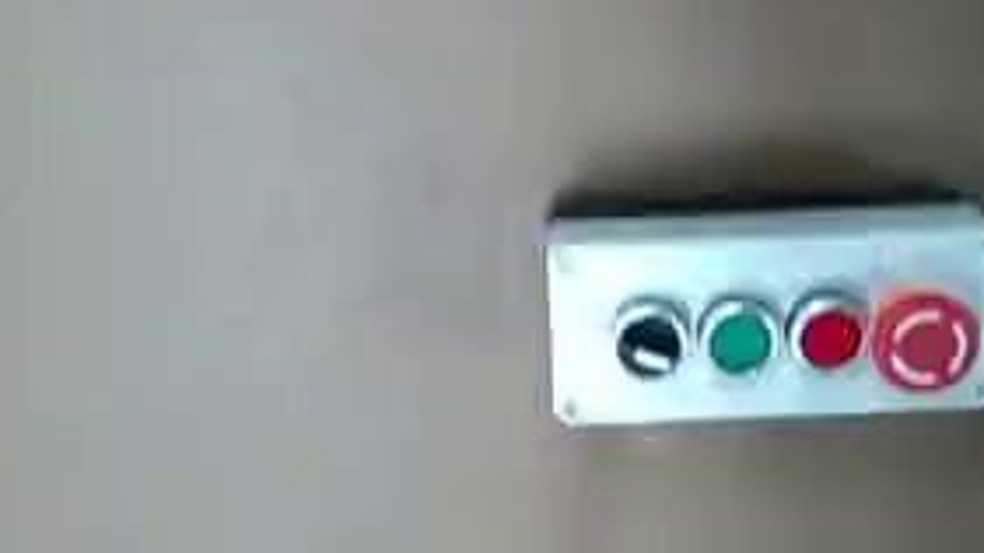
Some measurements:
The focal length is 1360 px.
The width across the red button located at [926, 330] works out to 3.7 cm.
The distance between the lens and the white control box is 49.6 cm.
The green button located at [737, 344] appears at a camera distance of 49.7 cm.
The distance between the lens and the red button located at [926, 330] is 48.7 cm.
